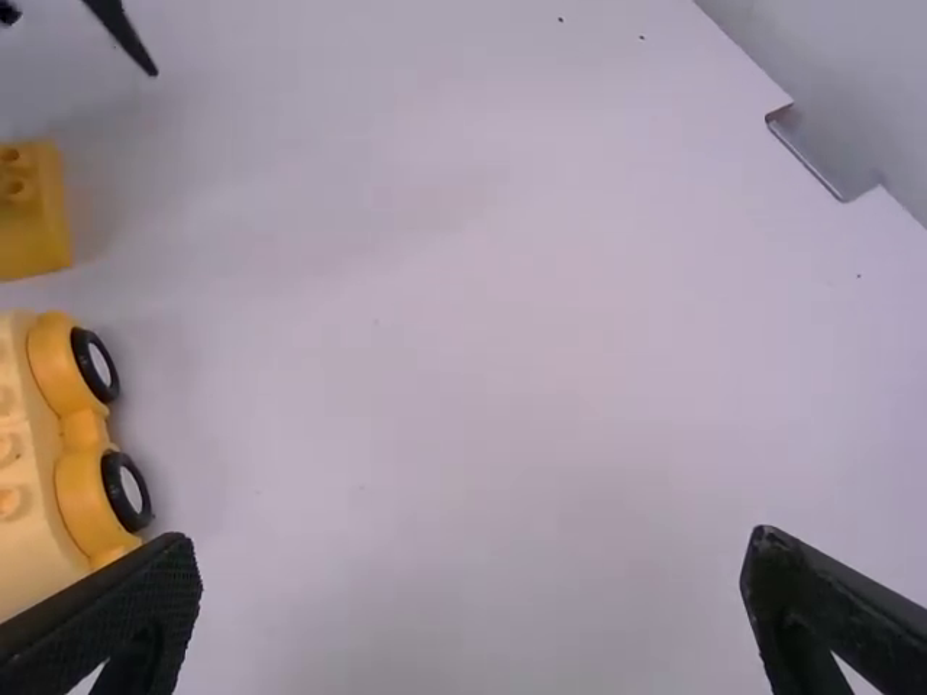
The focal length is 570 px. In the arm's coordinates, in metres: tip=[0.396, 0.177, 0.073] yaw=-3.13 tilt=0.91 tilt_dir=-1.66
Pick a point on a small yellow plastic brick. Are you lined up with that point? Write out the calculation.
Small yellow plastic brick: at (34, 220)
Where the gripper would land, going straight down: (431, 594)
Error right in the picture ≈ -0.156 m
Error up in the picture ≈ 0.130 m
Picture right, in the arm's axes = (cos(yaw), sin(yaw)) = (cos(-3.13), sin(-3.13)) = (-1.000, -0.012)
Picture up, in the arm's axes = (-sin(yaw), cos(yaw)) = (0.012, -1.000)
Move = error right · picture right + error up · picture up = -0.156 · (-1.000, -0.012) + 0.130 · (0.012, -1.000) = (0.158, -0.128) m
Goal = tip + move = (0.396, 0.177) + (0.158, -0.128) = (0.554, 0.049) m
Distance to move = √(0.158² + (-0.128)²) = 0.203 m
Lined up (within 0.02 m)? 0.203 ≥ 0.02, so no
